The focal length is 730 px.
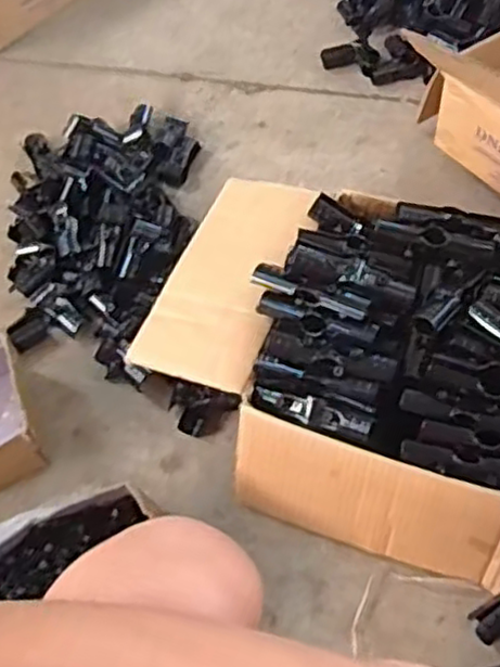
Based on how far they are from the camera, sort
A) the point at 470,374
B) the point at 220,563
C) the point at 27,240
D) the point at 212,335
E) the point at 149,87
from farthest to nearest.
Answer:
the point at 149,87
the point at 27,240
the point at 212,335
the point at 470,374
the point at 220,563

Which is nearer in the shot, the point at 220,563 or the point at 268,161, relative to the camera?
the point at 220,563

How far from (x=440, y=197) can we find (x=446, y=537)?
0.50 metres

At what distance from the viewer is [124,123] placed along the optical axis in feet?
3.72

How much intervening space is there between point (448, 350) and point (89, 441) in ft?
1.41

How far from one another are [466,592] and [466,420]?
0.19 metres

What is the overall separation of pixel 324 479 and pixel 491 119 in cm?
50.0

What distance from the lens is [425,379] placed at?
2.352 feet

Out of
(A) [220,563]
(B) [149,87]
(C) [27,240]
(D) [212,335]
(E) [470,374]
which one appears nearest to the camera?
(A) [220,563]

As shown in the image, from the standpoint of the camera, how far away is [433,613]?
30.45 inches

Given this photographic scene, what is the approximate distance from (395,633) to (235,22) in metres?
0.96

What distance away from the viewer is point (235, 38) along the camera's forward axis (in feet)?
3.94

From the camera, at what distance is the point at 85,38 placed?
4.022 feet

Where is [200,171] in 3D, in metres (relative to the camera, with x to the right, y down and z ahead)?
(-0.069, -0.238, 1.073)

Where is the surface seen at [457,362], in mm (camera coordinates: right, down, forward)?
(208, 29, 717)

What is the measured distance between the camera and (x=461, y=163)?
101.6 centimetres

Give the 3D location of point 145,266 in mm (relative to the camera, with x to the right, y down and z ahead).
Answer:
(-126, -90, 968)

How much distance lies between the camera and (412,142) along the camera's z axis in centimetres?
108.4

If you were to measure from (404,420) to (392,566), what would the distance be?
182 millimetres

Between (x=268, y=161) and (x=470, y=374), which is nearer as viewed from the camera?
(x=470, y=374)

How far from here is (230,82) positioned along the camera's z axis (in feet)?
3.78

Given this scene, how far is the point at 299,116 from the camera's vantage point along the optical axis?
3.664 ft

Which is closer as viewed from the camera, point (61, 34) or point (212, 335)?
point (212, 335)
